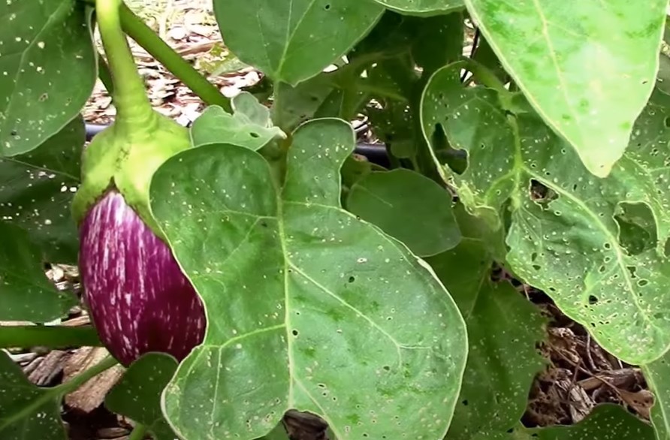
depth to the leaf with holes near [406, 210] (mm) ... 1036
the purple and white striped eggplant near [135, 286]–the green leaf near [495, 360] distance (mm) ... 331
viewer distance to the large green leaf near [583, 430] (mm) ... 1136
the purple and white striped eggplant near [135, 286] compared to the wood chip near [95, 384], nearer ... purple and white striped eggplant
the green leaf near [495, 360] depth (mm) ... 1146
